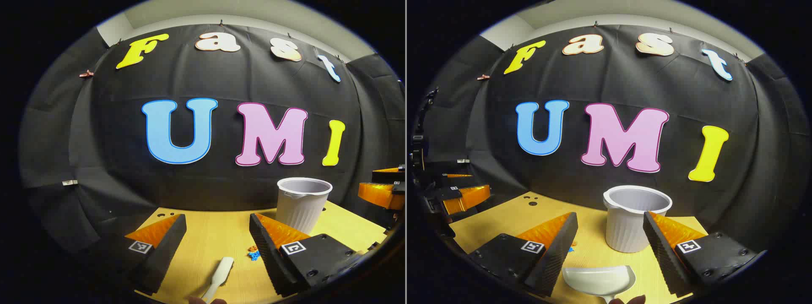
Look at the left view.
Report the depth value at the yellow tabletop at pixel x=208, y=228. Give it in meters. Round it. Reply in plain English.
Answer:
The yellow tabletop at pixel x=208, y=228 sits 0.48 meters from the camera.
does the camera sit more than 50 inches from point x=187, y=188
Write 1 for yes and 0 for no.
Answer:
0
